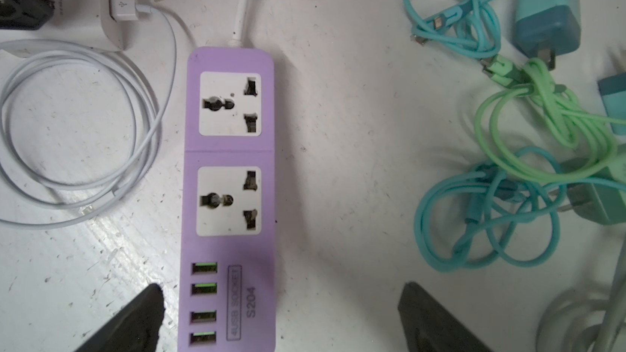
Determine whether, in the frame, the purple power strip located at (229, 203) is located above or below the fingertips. Above.
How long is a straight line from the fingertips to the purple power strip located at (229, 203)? 5.6 centimeters.
